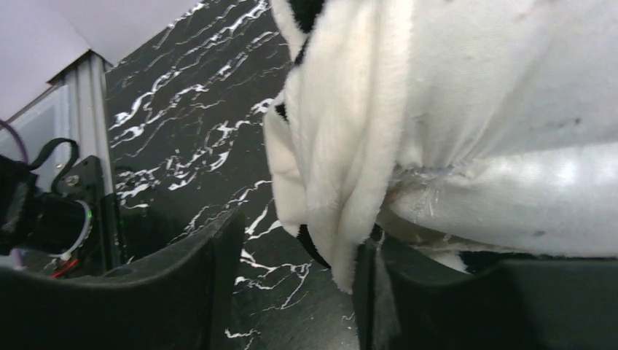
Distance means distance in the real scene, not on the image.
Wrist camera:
(1) Say how far the point at 592,314 is from the point at 113,278. Reply in plain English.
Solution: The distance of the point at 592,314 from the point at 113,278 is about 3.1 inches.
(2) Distance, the point at 138,205 to the point at 592,235? Reply in plain English.
Solution: The straight-line distance between the point at 138,205 and the point at 592,235 is 14.9 inches.
(3) Distance of the point at 99,240 from the lens? Reply in plain English.
Solution: The point at 99,240 is at a depth of 13.6 inches.
(4) Is it the point at 592,314 or the point at 138,205 that's closer to the camera? Reply in plain English.
Solution: Of the point at 138,205 and the point at 592,314, the one nearer the lens is the point at 592,314.
(5) So how far away from us is the point at 184,149 in this picture? Reply in plain English.
Solution: Seen from the camera, the point at 184,149 lies at a depth of 14.1 inches.
(6) Can you tell how far the point at 592,235 is from the camera? Reply in plain English.
Solution: In camera coordinates, the point at 592,235 has a depth of 3.3 inches.
(7) In the actual world, the point at 184,149 is how far from the point at 99,240? Reply in plain English.
Solution: Taking depth into account, the point at 184,149 and the point at 99,240 are 5.3 inches apart.
